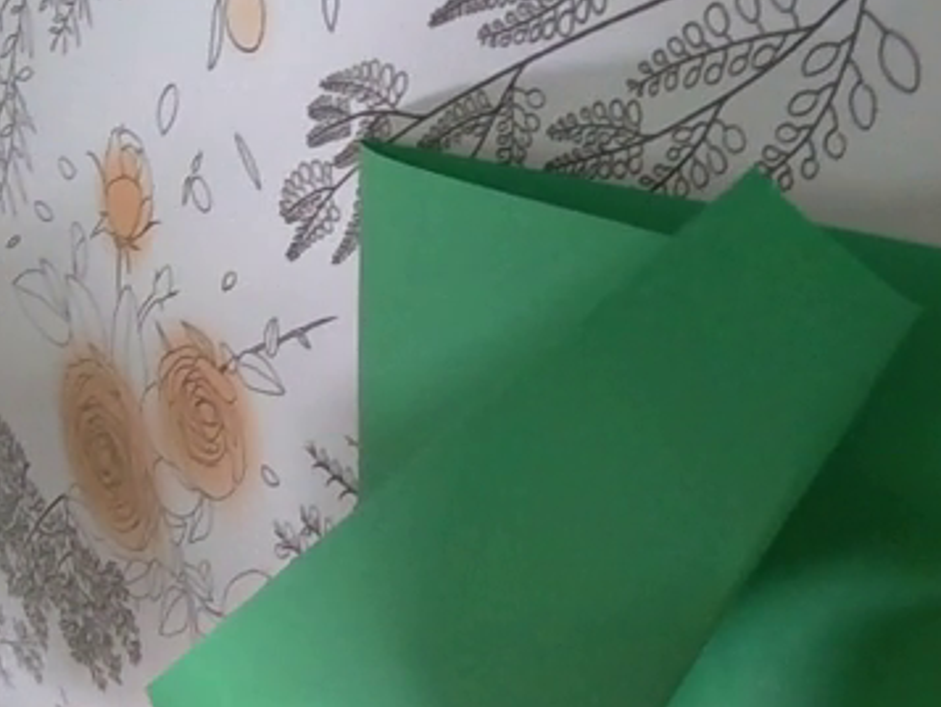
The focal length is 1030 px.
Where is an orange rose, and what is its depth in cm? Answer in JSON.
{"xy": [106, 447], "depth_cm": 20.0}
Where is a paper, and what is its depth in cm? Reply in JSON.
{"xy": [446, 679], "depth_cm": 10.3}
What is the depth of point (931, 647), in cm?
8.7
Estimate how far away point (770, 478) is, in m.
0.086
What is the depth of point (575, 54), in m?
0.098
